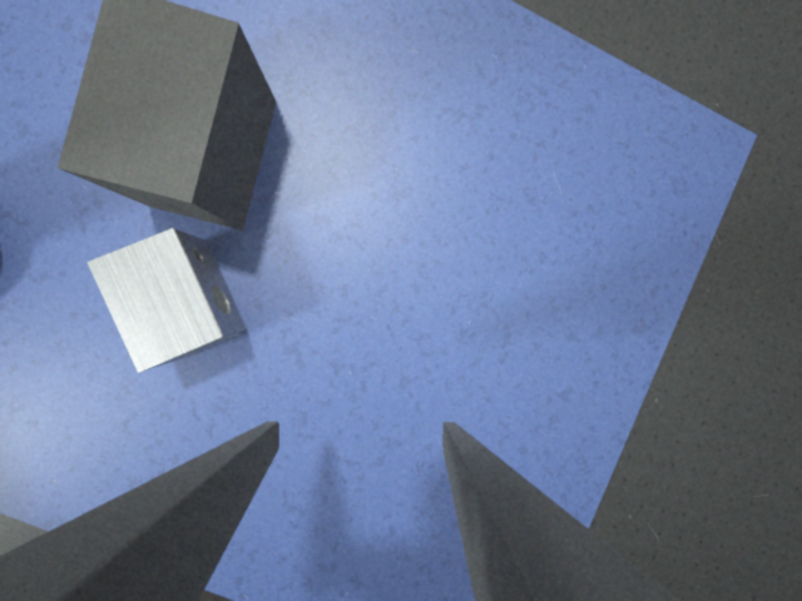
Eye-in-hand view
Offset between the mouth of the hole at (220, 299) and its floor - 0.6 cm
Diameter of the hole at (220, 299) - 1.8 cm
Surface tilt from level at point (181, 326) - 0 degrees
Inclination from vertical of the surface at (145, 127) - 90 degrees
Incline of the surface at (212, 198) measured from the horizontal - 90 degrees
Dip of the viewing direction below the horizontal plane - 85 degrees
